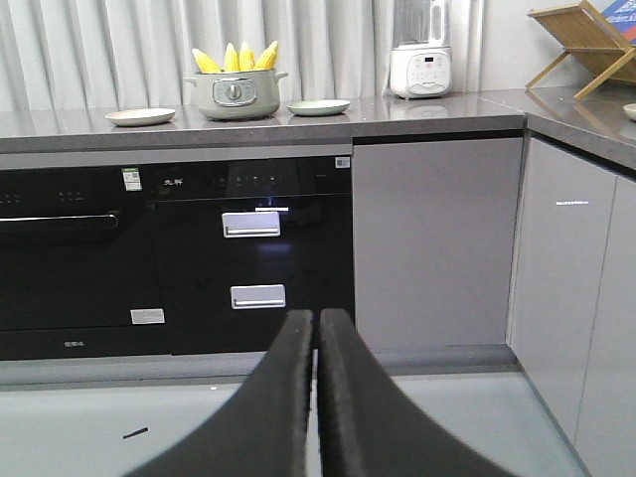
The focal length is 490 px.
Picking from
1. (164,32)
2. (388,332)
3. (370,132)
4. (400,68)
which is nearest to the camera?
(370,132)

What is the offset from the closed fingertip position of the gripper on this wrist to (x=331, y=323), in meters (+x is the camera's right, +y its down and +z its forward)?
(0.002, -0.008, -0.012)

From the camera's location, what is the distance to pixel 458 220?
1.42 metres

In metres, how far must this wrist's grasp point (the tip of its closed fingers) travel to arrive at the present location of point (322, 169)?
1.26

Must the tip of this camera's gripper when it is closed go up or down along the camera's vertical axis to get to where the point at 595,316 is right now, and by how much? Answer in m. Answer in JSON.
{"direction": "down", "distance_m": 0.161}

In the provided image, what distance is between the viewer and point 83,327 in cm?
153.6

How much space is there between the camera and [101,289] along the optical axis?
149.0cm

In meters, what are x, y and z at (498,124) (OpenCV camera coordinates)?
(0.473, -0.261, 1.316)

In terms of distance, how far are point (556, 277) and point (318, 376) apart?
1224 mm

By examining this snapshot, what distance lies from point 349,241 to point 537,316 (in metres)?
0.54

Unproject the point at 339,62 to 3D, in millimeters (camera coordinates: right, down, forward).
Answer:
(74, -614, 1884)

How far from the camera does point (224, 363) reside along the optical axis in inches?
62.96

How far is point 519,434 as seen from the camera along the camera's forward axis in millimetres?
1320

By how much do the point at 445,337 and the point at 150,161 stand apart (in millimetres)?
1034

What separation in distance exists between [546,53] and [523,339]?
1.09 metres

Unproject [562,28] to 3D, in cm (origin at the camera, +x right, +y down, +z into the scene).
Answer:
(80.0, -64.3, 164.0)

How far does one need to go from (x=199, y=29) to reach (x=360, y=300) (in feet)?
3.83

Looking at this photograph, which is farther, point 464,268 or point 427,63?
point 427,63

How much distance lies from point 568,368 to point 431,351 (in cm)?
49.9

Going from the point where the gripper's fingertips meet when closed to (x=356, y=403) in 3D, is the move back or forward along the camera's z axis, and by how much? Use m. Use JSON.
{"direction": "back", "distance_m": 0.043}

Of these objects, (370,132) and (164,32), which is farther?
(164,32)

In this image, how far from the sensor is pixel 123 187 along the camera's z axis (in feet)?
4.54

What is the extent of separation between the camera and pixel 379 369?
0.295 ft

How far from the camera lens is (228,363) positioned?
5.247ft

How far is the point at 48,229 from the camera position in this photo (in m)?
1.42

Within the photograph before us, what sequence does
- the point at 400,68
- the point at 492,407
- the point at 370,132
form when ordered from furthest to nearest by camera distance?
the point at 400,68, the point at 492,407, the point at 370,132

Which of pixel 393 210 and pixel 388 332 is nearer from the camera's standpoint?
pixel 393 210
